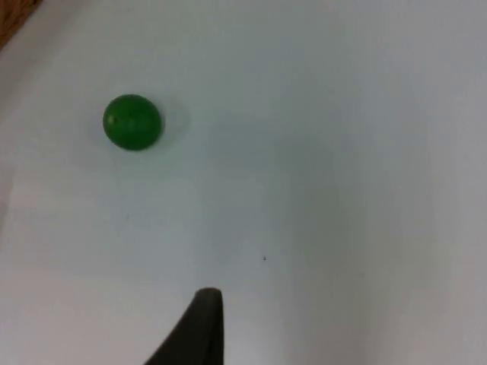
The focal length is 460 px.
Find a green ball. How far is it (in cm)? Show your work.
Location: (133, 122)
Endpoints: (103, 122), (163, 122)
Span in the image = 163 - 103 = 60 px
Real span ≈ 4.5 cm
Depth = focal length × real span / span in the image = 460 × 4.5 / 60 = 34.5 cm
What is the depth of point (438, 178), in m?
0.36
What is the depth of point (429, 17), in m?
0.40
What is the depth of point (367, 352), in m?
0.34
